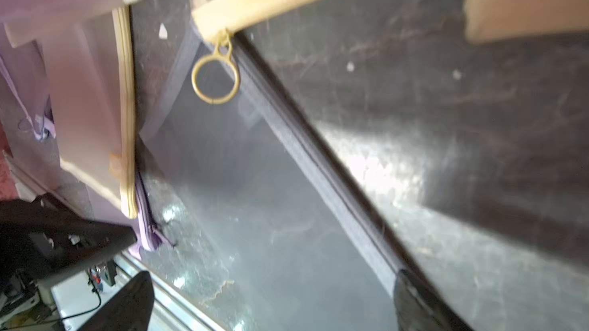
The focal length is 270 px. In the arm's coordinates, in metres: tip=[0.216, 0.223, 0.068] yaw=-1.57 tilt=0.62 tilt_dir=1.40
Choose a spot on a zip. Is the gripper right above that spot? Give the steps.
Zip: pixel (327, 171)
Where the gripper would land: (336, 206)
Gap right in the image: about -0.006 m
Gap up in the image: about 0.016 m
Image right, in the arm's axes = (cos(yaw), sin(yaw)) = (cos(-1.57), sin(-1.57)) = (0.001, -1.000)
Image up, in the arm's axes = (-sin(yaw), cos(yaw)) = (1.000, 0.001)
Move = gap right * image right + gap up * image up = -0.006 * (0.001, -1.000) + 0.016 * (1.000, 0.001) = (0.016, 0.006) m
New position = tip + move = (0.216, 0.223) + (0.016, 0.006) = (0.232, 0.229) m
Length of the move = sqrt(0.016^2 + 0.006^2) = 0.017 m
Lined up (within 0.02 m)? 0.017 < 0.02, so yes
